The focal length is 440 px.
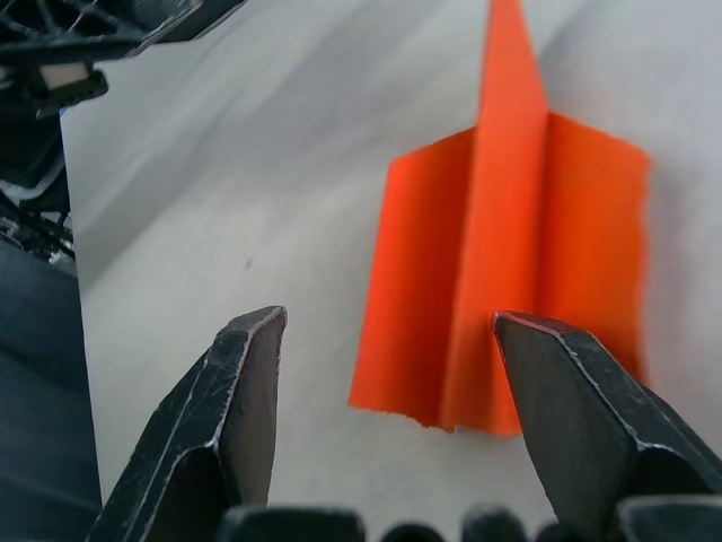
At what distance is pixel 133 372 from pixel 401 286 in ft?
0.499

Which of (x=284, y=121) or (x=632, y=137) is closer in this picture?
(x=632, y=137)

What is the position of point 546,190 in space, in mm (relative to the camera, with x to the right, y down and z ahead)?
(53, -23, 127)

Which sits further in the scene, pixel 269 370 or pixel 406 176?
pixel 406 176

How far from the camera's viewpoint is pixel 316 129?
0.671ft

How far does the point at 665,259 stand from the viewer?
10.6 cm

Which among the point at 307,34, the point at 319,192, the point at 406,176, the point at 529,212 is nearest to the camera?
the point at 529,212

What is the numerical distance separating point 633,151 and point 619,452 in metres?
0.093

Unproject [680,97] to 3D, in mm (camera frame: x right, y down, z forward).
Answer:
(89, -48, 122)

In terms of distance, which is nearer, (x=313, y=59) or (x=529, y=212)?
(x=529, y=212)

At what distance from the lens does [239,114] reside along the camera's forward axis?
0.242 meters

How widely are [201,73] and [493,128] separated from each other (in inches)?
9.28

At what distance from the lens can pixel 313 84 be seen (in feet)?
0.712

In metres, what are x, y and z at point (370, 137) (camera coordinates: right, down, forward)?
(0.003, -0.055, 0.184)

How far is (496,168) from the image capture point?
110mm

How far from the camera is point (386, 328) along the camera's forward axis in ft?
0.432

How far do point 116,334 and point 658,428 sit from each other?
0.240 meters

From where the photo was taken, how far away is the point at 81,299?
0.851ft

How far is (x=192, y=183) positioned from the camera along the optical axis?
246mm

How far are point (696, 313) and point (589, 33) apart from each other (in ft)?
0.326

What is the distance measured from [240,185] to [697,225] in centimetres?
18.6

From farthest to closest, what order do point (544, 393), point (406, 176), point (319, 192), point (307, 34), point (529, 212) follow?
1. point (307, 34)
2. point (319, 192)
3. point (406, 176)
4. point (529, 212)
5. point (544, 393)

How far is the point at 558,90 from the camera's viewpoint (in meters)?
0.141
